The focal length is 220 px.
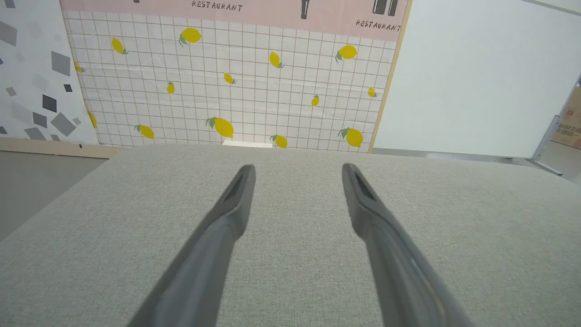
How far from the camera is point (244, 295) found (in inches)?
7.90

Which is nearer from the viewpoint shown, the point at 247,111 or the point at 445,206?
the point at 445,206

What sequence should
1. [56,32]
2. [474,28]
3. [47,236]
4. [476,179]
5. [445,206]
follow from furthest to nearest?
1. [474,28]
2. [56,32]
3. [476,179]
4. [445,206]
5. [47,236]

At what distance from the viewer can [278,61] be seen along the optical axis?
843 millimetres

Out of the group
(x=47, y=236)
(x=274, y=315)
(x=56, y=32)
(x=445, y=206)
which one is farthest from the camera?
(x=56, y=32)

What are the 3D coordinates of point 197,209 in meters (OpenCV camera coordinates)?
(-0.120, 0.070, 0.288)

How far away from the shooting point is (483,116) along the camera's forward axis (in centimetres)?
116.8

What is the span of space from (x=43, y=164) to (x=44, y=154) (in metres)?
0.080

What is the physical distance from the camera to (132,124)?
0.928 metres

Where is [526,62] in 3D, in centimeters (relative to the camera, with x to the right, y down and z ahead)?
(118.8, -46.6, 104.0)

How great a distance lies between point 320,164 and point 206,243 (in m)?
0.368

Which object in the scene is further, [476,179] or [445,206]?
[476,179]

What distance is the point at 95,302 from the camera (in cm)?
18.5

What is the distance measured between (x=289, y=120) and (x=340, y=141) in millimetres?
256

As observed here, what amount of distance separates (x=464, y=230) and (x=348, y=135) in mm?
736

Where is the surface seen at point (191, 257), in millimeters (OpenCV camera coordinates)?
(-28, 29, 61)

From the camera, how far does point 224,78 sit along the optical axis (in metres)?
0.862

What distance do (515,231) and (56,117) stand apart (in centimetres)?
145.9

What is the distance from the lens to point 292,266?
22.8 centimetres

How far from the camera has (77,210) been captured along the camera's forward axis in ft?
0.916

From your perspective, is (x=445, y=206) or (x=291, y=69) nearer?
(x=445, y=206)

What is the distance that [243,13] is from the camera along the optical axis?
763mm

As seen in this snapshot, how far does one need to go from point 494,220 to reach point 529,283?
0.105 metres
